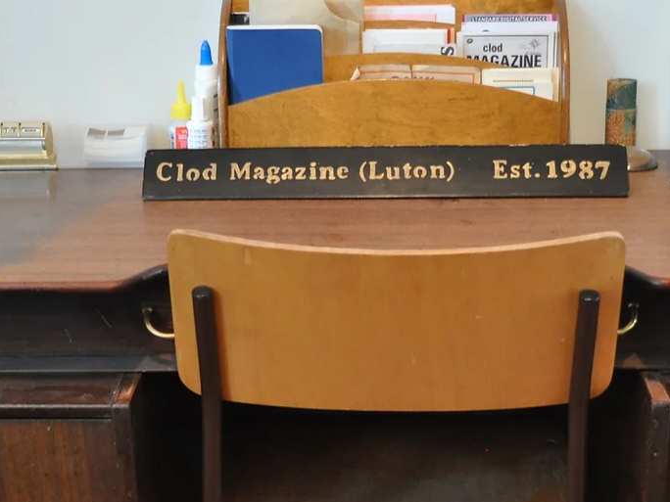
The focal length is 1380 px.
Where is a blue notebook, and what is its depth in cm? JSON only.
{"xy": [272, 59], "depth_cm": 168.7}
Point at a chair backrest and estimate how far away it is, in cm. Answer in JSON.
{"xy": [395, 321], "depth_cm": 128.8}
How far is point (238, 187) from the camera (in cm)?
161.6
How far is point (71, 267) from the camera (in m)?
1.420
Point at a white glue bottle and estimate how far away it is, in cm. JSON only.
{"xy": [208, 85], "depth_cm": 170.1}
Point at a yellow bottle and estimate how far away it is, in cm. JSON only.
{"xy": [179, 119], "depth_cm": 173.6}
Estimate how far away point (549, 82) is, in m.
1.684
